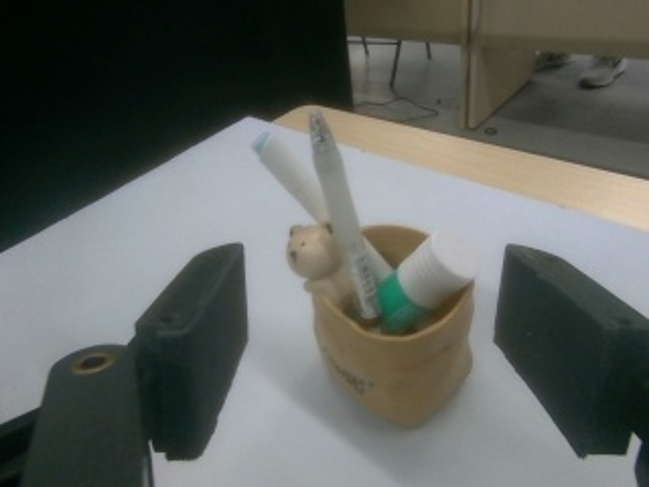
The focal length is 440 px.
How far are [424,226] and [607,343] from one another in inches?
11.30

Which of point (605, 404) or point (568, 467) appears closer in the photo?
point (605, 404)

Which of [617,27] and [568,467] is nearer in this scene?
[568,467]

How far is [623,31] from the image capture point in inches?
51.63

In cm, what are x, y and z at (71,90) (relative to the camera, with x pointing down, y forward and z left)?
(-29.1, 83.9, 47.8)

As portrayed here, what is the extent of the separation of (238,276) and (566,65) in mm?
2484

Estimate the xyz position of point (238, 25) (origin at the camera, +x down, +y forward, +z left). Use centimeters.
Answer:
(-52.4, 105.9, 20.6)

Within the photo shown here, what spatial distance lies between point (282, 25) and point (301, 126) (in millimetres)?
733

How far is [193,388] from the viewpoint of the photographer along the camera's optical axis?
0.231ft

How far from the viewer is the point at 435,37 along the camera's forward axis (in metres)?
1.633

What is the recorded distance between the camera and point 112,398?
58mm

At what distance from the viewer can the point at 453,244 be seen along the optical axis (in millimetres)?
189

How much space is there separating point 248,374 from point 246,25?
40.14 inches

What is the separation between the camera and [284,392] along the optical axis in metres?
0.257

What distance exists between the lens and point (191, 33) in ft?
3.212

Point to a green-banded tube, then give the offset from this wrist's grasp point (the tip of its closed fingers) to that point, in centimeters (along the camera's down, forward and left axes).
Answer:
[422,279], offset (0.8, 7.3, -3.1)

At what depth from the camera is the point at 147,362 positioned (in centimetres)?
6.9

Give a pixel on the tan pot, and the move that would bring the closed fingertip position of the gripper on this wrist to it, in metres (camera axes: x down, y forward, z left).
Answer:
[396, 343], offset (0.034, 0.067, -0.019)

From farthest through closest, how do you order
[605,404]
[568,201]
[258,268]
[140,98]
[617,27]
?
[617,27] > [140,98] > [568,201] > [258,268] > [605,404]
